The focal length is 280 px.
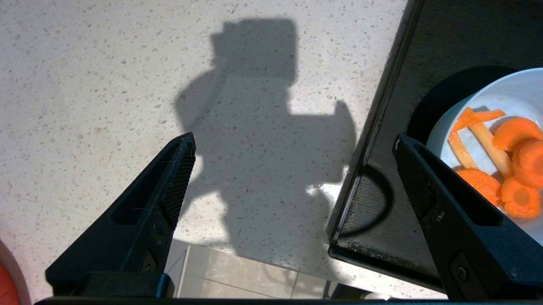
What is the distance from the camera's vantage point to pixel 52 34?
224 mm

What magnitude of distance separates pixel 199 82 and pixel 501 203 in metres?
0.251

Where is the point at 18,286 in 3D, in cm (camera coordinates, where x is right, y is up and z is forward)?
(-23.7, -12.1, 25.4)

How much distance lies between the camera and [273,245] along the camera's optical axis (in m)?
0.239

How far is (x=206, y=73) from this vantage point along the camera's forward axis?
0.731 feet

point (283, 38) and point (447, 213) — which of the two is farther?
point (283, 38)

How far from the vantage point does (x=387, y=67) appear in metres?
0.216

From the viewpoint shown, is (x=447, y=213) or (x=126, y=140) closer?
(x=447, y=213)

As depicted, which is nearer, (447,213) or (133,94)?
(447,213)

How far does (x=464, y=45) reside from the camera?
20.8 centimetres

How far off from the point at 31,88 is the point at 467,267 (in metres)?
0.313

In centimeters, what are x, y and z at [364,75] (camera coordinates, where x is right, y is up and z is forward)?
(7.2, 6.4, 21.8)

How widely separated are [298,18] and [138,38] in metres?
0.129

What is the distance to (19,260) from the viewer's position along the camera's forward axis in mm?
250

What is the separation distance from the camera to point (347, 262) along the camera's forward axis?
0.224m

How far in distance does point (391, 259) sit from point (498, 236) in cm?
17.7

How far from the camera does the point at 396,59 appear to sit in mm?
208

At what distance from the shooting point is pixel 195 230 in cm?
24.0

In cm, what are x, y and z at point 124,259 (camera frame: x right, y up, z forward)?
(-3.5, -2.4, 6.4)

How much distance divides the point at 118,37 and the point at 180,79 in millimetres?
61

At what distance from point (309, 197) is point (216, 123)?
0.325 ft
